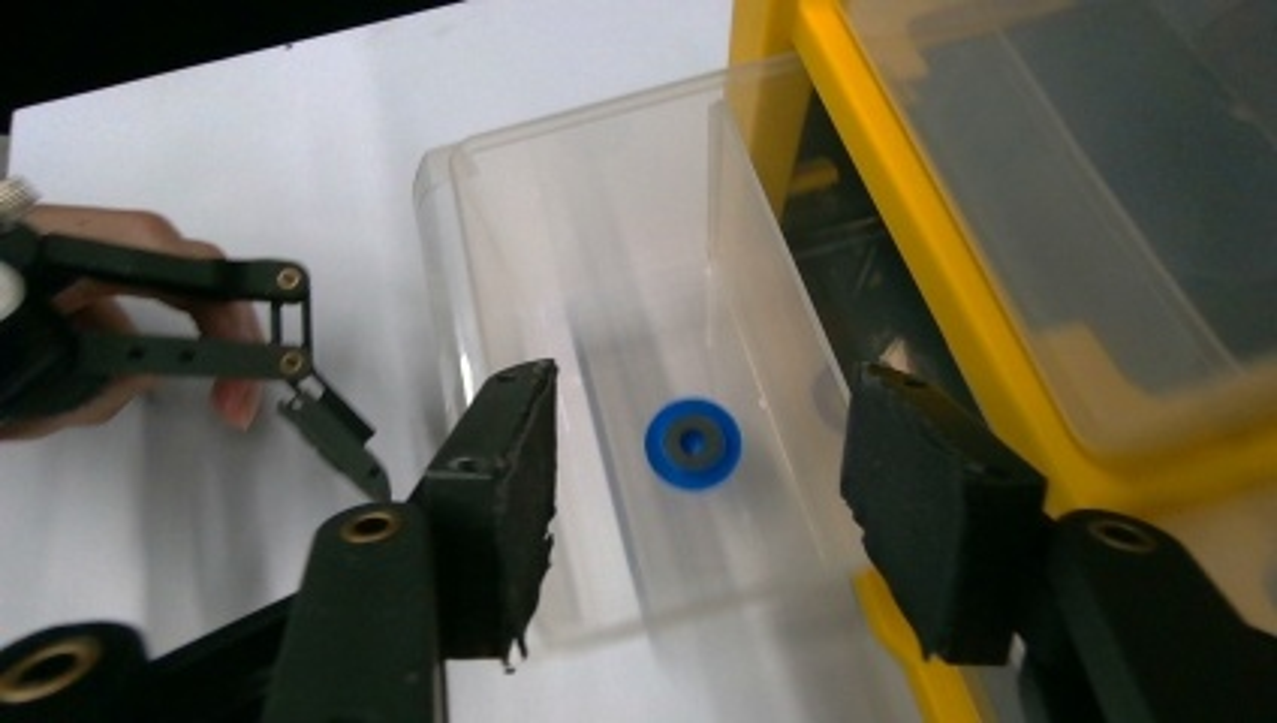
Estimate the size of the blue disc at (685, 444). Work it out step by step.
True size: about 2.9 cm
Endpoints: (646, 444), (739, 444)
Size in the image = 739 - 646 = 93 px
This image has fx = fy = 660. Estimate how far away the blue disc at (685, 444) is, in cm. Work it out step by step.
Depth = focal length * true size / size in the image = 660 * 2.9 / 93 = 20.6 cm
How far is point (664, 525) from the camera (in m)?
0.221
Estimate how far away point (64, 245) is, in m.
0.157
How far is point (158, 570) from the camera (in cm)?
23.0
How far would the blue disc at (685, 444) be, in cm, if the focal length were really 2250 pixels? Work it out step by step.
Depth = focal length * true size / size in the image = 2250 * 2.9 / 93 = 70.2 cm
